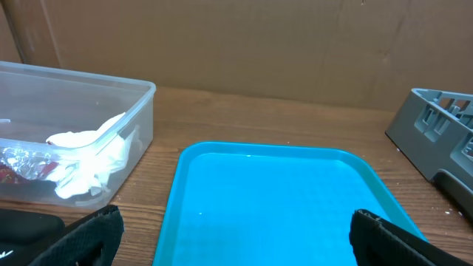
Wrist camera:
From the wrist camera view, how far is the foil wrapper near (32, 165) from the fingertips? around 10.8 inches
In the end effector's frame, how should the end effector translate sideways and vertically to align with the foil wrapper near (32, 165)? 8.7 inches left, then 2.8 inches down
